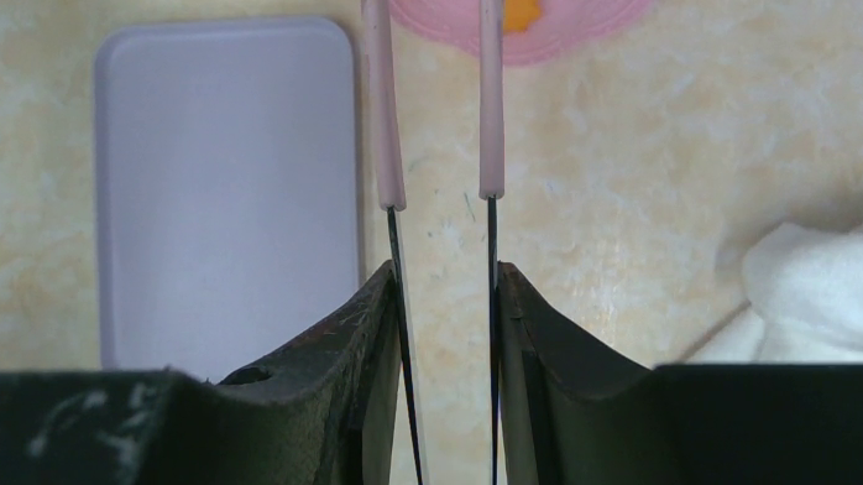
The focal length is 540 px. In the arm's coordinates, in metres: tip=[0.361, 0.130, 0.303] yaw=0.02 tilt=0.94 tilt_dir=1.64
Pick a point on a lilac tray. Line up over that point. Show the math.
Lilac tray: at (228, 105)
Spot straight below the gripper: (481, 247)
Offset right in the picture ≈ -0.210 m
Offset up in the picture ≈ 0.117 m
Picture right, in the arm's axes = (cos(yaw), sin(yaw)) = (cos(0.02), sin(0.02)) = (1.000, 0.020)
Picture up, in the arm's axes = (-sin(yaw), cos(yaw)) = (-0.020, 1.000)
Move = offset right × picture right + offset up × picture up = -0.210 × (1.000, 0.020) + 0.117 × (-0.020, 1.000) = (-0.212, 0.113) m
Target = tip + move = (0.361, 0.130) + (-0.212, 0.113) = (0.149, 0.243) m
Length of the move = √((-0.212)² + 0.113²) = 0.240 m
Lined up before moving (within 0.02 m)? 0.240 ≥ 0.02, so no
